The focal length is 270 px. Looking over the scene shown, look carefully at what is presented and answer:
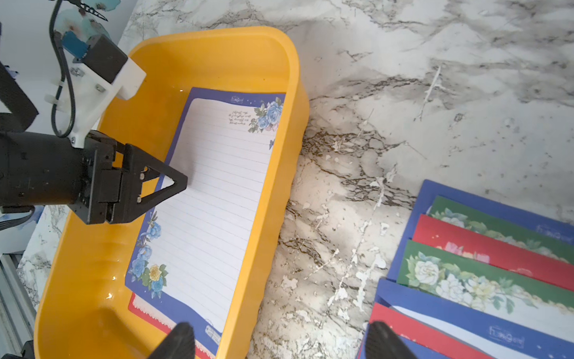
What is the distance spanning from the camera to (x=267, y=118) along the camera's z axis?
0.28m

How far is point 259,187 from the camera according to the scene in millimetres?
268

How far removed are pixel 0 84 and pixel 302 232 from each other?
230 millimetres

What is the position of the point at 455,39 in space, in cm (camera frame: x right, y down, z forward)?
(14.0, -10.8, 23.4)

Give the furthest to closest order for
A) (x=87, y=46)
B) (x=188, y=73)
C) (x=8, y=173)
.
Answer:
(x=188, y=73)
(x=87, y=46)
(x=8, y=173)

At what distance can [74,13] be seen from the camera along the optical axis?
0.46 m

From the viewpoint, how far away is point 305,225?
0.25 metres

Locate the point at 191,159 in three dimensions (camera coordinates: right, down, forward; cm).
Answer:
(-11.5, -2.2, 31.4)

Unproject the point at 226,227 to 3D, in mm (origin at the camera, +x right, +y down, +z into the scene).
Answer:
(-63, 47, 272)

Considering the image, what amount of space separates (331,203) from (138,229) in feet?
0.81

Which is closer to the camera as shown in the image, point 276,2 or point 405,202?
point 405,202

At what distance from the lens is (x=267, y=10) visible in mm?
333

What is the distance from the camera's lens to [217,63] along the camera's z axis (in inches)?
11.21

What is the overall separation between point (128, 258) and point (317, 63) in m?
0.31

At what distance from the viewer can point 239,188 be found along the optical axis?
0.28 meters

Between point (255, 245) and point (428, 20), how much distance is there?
0.24 meters

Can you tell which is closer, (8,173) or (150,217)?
(8,173)

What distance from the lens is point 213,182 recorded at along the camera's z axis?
0.962 ft

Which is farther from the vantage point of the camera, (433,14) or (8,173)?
(433,14)

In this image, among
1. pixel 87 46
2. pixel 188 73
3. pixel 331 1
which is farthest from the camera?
pixel 188 73

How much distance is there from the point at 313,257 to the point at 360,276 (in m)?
0.04

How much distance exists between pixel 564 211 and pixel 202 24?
42.4 centimetres

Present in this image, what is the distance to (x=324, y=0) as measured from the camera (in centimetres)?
30.0
